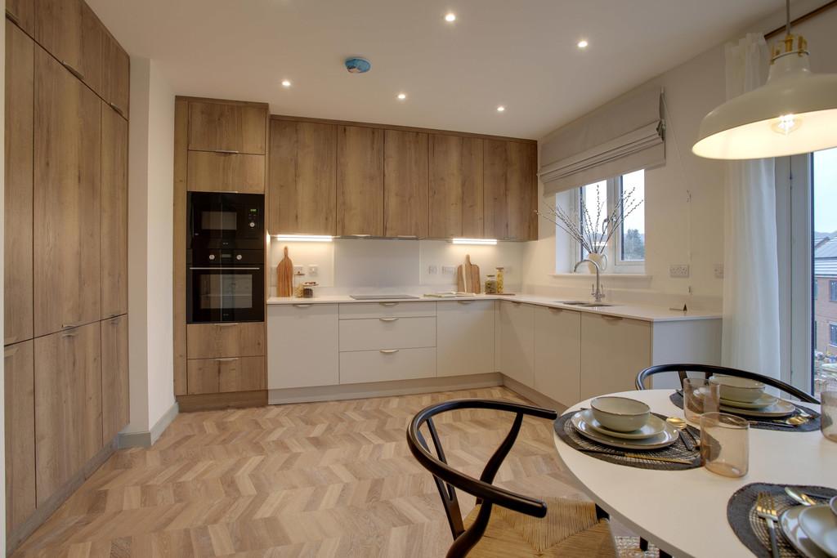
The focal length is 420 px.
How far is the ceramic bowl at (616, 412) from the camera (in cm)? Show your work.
Endpoints: (590, 408), (650, 415)
Real span ≈ 14.3 cm
Span in pixels = √((650 − 590)² + (415 − 408)²) = 60 px
Distance from the camera = focal length × real span ÷ span in pixels = 420 × 14.3 ÷ 60 = 100.1 cm
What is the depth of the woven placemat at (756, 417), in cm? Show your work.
Endpoints: (674, 404), (819, 416)
Real span ≈ 37.2 cm
Span in pixels = √((819 − 674)² + (416 − 404)²) = 145 px
Distance from the camera = focal length × real span ÷ span in pixels = 420 × 37.2 ÷ 145 = 107.8 cm
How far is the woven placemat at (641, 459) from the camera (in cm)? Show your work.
Endpoints: (556, 434), (700, 452)
Real span ≈ 31.7 cm
Span in pixels = √((700 − 556)² + (452 − 434)²) = 145 px
Distance from the camera = focal length × real span ÷ span in pixels = 420 × 31.7 ÷ 145 = 91.8 cm
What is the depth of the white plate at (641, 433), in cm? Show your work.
Endpoints: (576, 415), (665, 422)
Real span ≈ 21.1 cm
Span in pixels = √((665 − 576)² + (422 − 415)²) = 89 px
Distance from the camera = focal length × real span ÷ span in pixels = 420 × 21.1 ÷ 89 = 99.6 cm
